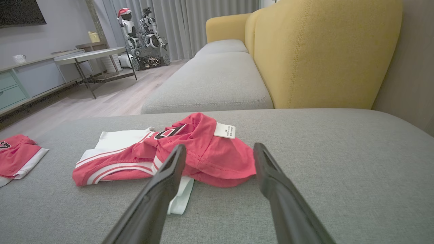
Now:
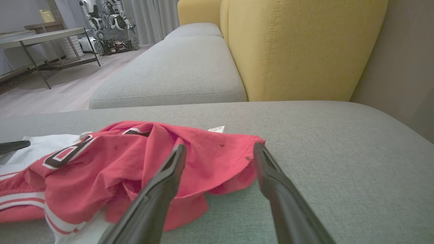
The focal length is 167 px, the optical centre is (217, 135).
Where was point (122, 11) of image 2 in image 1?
[156, 31]
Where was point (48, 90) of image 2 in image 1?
[94, 100]
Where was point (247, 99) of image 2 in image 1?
[274, 107]
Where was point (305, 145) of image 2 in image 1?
[325, 140]
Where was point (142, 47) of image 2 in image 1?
[173, 62]
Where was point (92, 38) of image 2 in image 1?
[130, 55]
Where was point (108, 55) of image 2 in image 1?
[143, 70]
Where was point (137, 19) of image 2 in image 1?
[169, 37]
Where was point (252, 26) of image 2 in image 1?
[279, 46]
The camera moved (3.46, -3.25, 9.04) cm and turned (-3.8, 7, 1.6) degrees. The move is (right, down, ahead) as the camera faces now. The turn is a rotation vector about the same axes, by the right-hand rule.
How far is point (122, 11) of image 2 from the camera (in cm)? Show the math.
Match in image 1: (156, 31)
Lens distortion: small
With the camera's turn undone = (156, 31) rotated by (3.8, -7, -1.6) degrees = (125, 11)
Shift in x = 125 − 122 = 3 px, too small to triangulate
Depth by eye ≈ 264.9 cm
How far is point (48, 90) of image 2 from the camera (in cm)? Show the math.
Match in image 1: (94, 100)
Lens distortion: too large to triangulate
Depth by eye ≈ 157.9 cm
